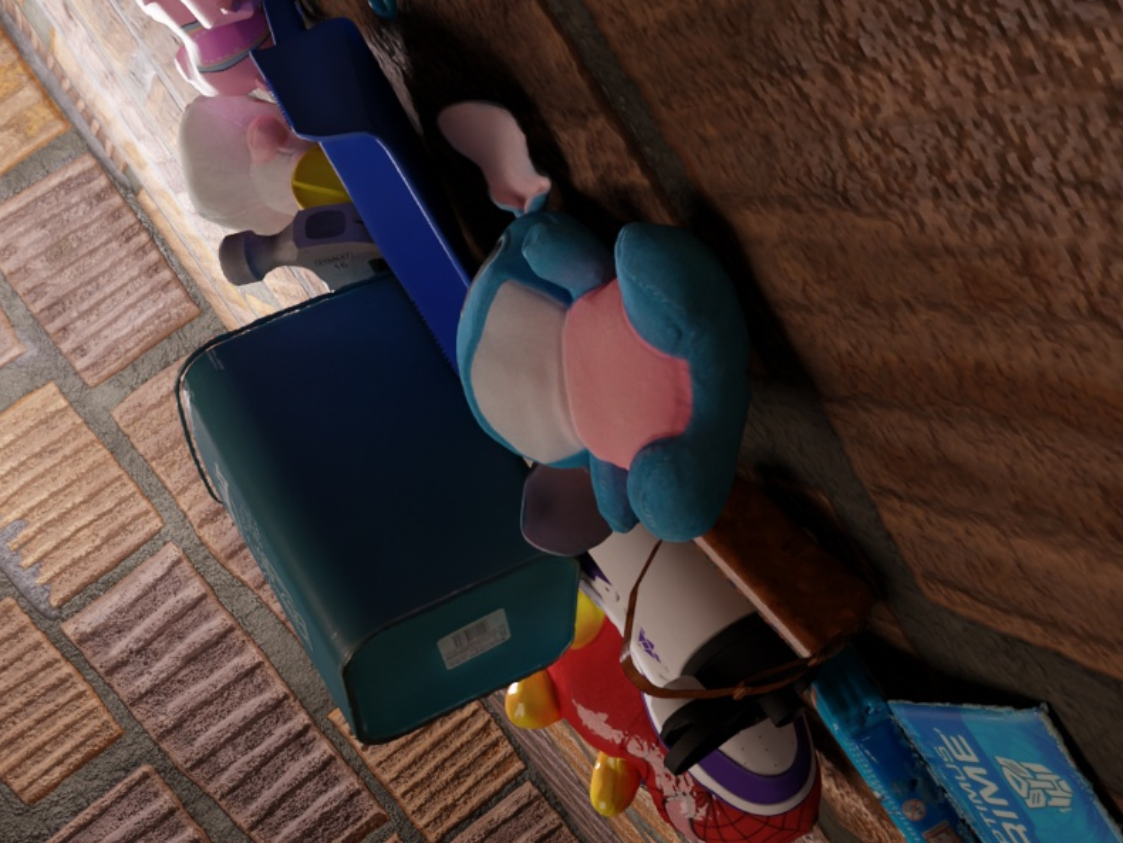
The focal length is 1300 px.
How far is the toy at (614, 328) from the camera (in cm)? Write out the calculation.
Endpoints: (505, 110), (540, 549)
True size ≈ 19.9 cm
Size in pixels = √((540 − 505)² + (549 − 110)²) = 440 px
Distance from the camera = focal length × true size / size in pixels = 1300 × 19.9 / 440 = 58.8 cm
